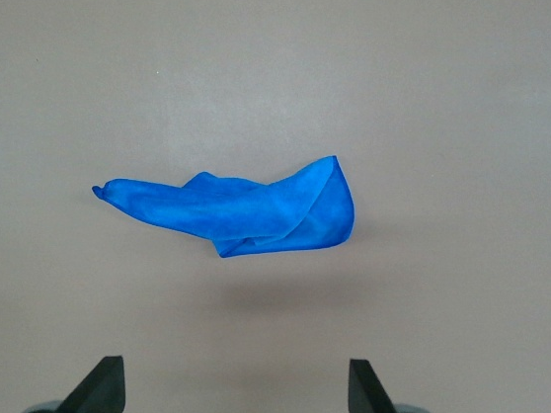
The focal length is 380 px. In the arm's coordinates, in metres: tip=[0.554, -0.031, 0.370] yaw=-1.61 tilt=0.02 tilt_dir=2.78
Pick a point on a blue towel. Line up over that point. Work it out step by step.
Blue towel: at (298, 211)
Spot straight below the gripper: (255, 238)
Error right in the picture ≈ 0.057 m
Error up in the picture ≈ 0.035 m
Picture right, in the arm's axes = (cos(yaw), sin(yaw)) = (cos(-1.61), sin(-1.61)) = (-0.039, -0.999)
Picture up, in the arm's axes = (-sin(yaw), cos(yaw)) = (0.999, -0.039)
Move = error right × picture right + error up × picture up = 0.057 × (-0.039, -0.999) + 0.035 × (0.999, -0.039) = (0.033, -0.058) m
Target = tip + move = (0.554, -0.031) + (0.033, -0.058) = (0.587, -0.089) m
Length of the move = √(0.033² + (-0.058)²) = 0.067 m
Lined up already (within 0.02 m)? 0.067 ≥ 0.02, so no
